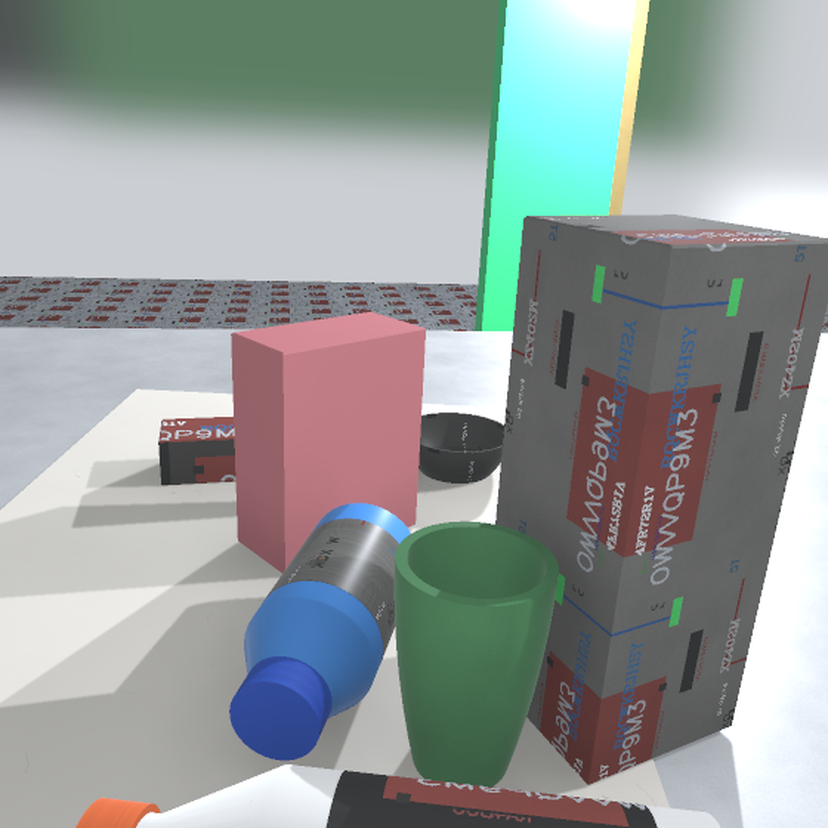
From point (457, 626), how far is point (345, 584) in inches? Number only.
2.7

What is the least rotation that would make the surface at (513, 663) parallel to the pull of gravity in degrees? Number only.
4

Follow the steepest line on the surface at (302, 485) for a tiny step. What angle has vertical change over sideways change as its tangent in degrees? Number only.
90

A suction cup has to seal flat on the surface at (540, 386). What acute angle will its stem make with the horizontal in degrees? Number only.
0

